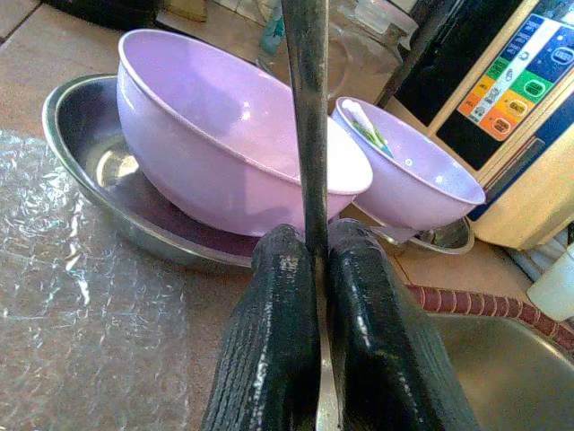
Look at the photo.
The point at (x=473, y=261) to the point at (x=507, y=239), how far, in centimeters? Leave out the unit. 4.3
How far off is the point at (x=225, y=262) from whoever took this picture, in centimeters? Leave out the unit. 14.2
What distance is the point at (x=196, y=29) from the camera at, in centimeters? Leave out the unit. 50.8
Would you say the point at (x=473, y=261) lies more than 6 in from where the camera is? yep
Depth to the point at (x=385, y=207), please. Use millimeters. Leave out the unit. 253
